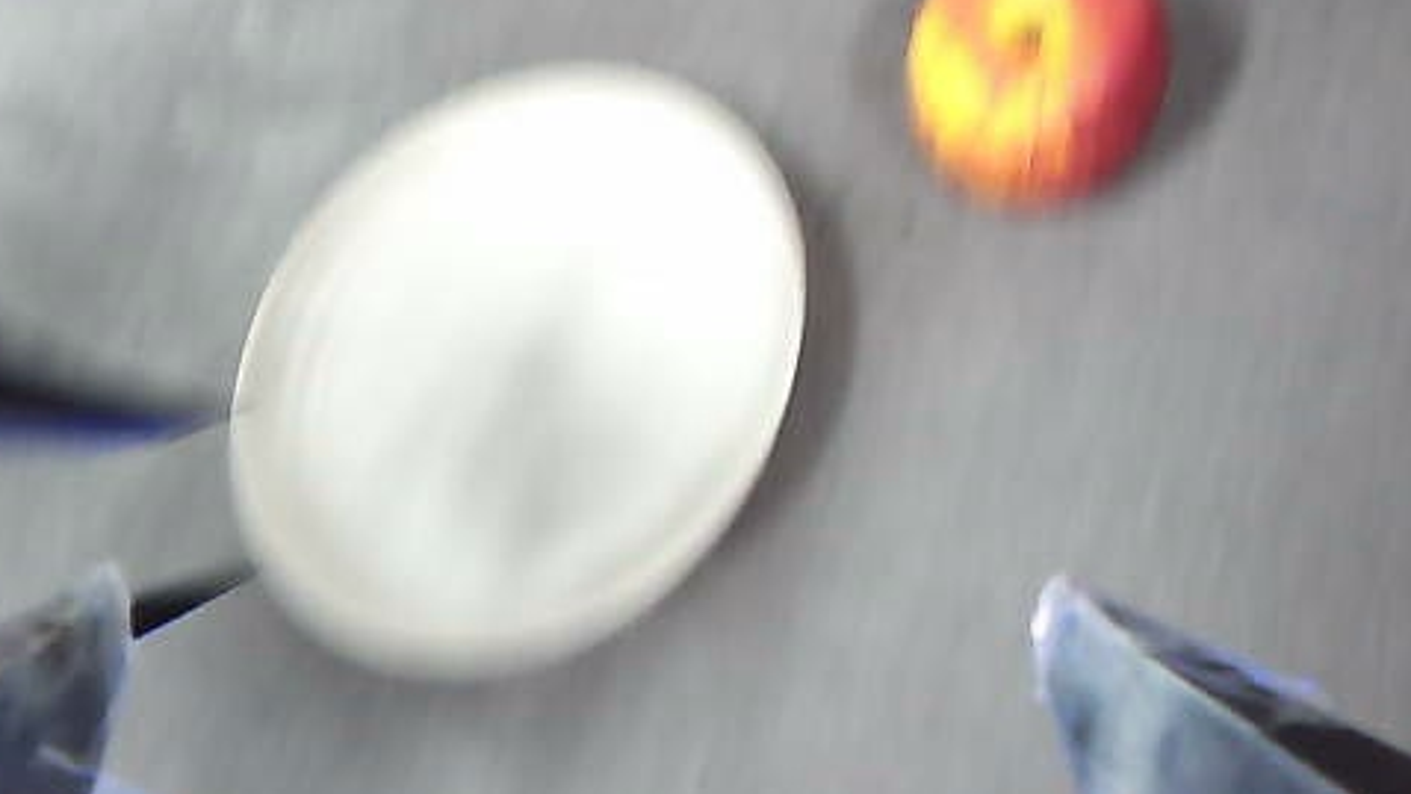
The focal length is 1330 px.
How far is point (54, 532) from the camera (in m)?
0.500
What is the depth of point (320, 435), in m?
0.472
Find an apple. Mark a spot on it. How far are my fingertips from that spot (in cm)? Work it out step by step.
Where the fingertips would meet: pixel (592, 615), depth ≈ 13.4 cm
Apple: pixel (1037, 36), depth ≈ 36.1 cm
Forward = object depth − fingertip depth = 36.1 − 13.4 = 22.7 cm
Right of the fingertips ≈ 12.0 cm
Down from the fingertips ≈ -11.3 cm
Distance = √(forward² + right² + down²) = √(22.7² + 12.0² + (-11.3)²) = 28.1 cm
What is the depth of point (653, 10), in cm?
49.8
